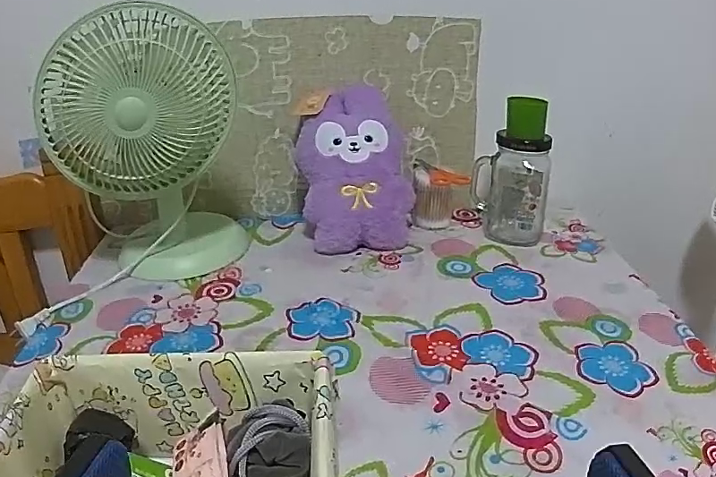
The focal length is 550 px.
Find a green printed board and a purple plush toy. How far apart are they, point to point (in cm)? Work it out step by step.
Green printed board: at (438, 69), depth ≈ 72.0 cm
Purple plush toy: at (353, 173), depth ≈ 65.7 cm
Difference across the image ≈ 20.2 cm
Depth difference = 72.0 − 65.7 = 6.3 cm
Distance = √(difference across the image² + depth difference²) = √(20.2² + 6.3²) = 21.2 cm
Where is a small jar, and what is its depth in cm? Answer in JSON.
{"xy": [433, 198], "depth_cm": 71.8}
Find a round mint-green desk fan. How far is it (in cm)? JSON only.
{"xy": [132, 121], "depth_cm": 49.1}
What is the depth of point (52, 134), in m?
0.499
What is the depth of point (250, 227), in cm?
75.4
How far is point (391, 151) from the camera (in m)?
0.681
